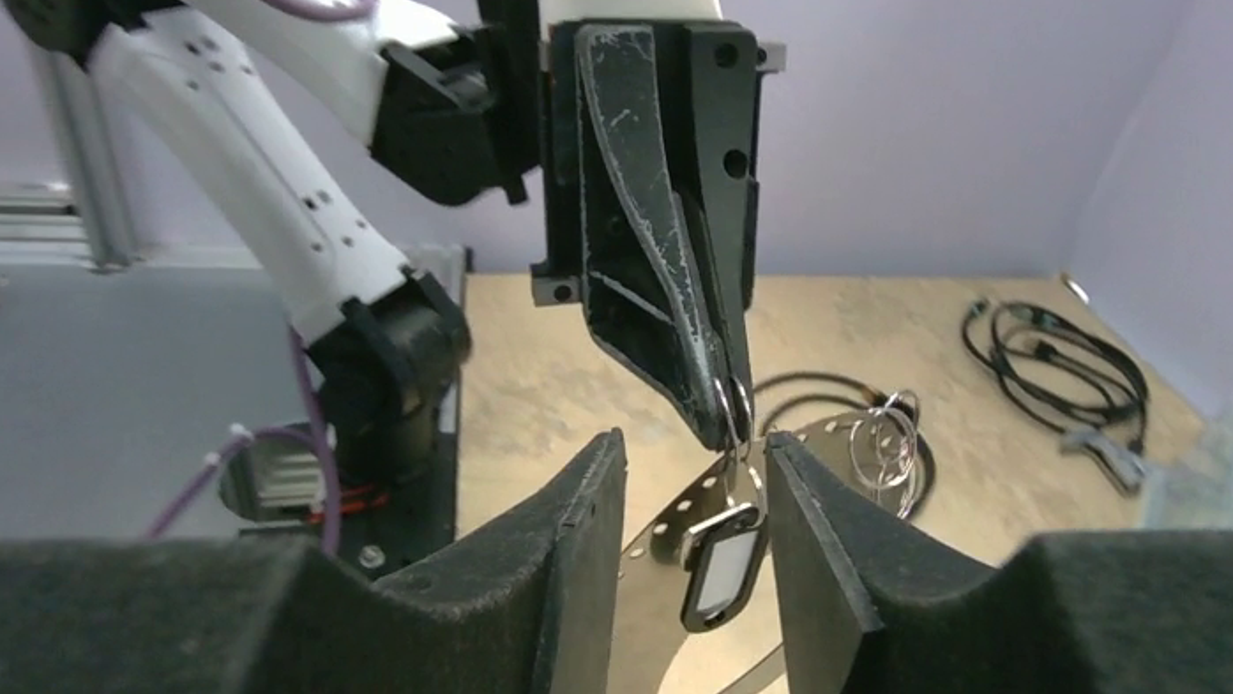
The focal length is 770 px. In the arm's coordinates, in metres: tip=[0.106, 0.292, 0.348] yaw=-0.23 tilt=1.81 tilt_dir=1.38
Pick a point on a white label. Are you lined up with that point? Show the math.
White label: pixel (721, 565)
Spot straight below the gripper: below the image
Error right in the image ≈ 0.016 m
Error up in the image ≈ 0.016 m
Image right, in the arm's axes = (cos(yaw), sin(yaw)) = (cos(-0.23), sin(-0.23)) = (0.974, -0.228)
Image up, in the arm's axes = (-sin(yaw), cos(yaw)) = (0.228, 0.974)
Move = error right × image right + error up × image up = 0.016 × (0.974, -0.228) + 0.016 × (0.228, 0.974) = (0.019, 0.012) m
Target = tip + move = (0.106, 0.292) + (0.019, 0.012) = (0.125, 0.304) m
Length of the move = √(0.019² + 0.012²) = 0.022 m
Lined up (within 0.02 m)? 0.022 ≥ 0.02, so no
